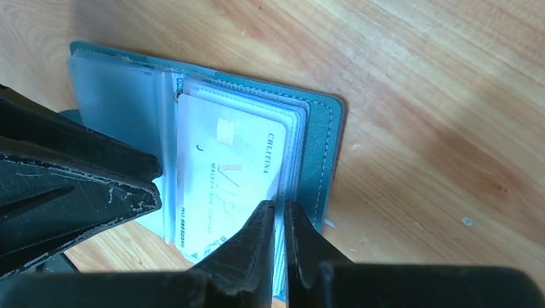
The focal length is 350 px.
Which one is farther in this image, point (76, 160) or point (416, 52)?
point (76, 160)

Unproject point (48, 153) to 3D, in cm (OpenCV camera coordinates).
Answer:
(-8.7, 0.0, 13.7)

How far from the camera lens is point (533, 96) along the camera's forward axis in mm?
98

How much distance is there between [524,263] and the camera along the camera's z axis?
0.364 ft

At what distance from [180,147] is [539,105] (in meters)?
0.139

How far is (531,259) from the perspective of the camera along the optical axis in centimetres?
10.9

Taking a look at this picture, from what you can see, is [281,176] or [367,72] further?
[281,176]

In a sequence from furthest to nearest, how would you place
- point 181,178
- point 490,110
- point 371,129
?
1. point 181,178
2. point 371,129
3. point 490,110

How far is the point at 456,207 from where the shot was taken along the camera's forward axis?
0.118 m

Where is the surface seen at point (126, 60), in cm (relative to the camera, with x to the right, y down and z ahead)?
(-7.3, -4.7, 18.0)

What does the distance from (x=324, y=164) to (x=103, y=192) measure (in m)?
0.092

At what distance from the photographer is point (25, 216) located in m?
0.138

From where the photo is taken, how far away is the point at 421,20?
10.8 cm

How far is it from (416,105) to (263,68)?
0.061 meters

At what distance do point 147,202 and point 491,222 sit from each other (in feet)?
0.437

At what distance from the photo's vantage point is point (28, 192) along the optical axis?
5.32 inches

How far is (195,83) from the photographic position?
0.503 ft

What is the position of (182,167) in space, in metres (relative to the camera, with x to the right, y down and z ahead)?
(-0.044, 0.007, 0.172)

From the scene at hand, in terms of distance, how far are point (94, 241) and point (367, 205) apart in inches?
8.65

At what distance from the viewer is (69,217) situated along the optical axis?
14.5 cm

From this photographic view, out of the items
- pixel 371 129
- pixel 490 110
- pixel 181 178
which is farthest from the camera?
pixel 181 178

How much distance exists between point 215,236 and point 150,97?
0.074 meters

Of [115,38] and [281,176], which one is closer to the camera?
[281,176]
